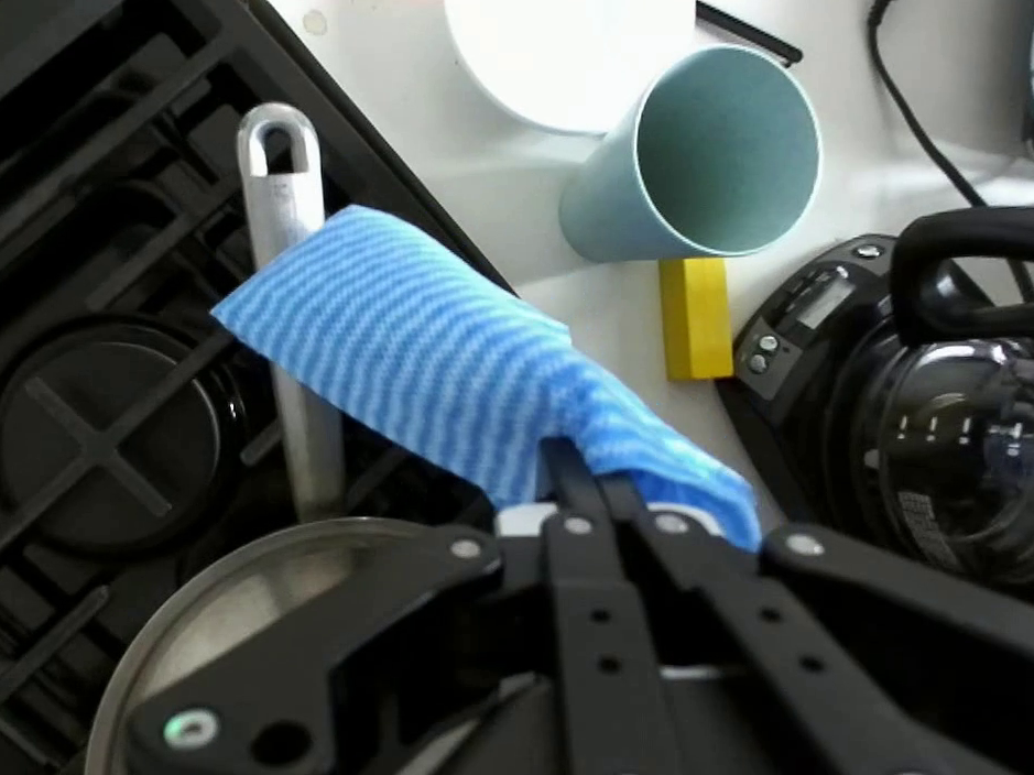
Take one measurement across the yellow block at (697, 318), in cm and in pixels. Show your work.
Physical size ~ 3.5 cm
Edges: (662, 321), (729, 317)
Size in pixels = sqrt((729 - 662)**2 + (321 - 317)**2) = 67 px
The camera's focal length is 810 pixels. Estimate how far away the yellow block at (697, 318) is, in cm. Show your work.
Depth = focal length * physical size / size in pixels = 810 * 3.5 / 67 = 42.3 cm
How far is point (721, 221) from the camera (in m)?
0.39
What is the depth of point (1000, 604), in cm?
10.6
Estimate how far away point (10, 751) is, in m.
0.40
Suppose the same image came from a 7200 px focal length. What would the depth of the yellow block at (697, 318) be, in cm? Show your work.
Depth = focal length * physical size / size in pixels = 7200 * 3.5 / 67 = 376.1 cm
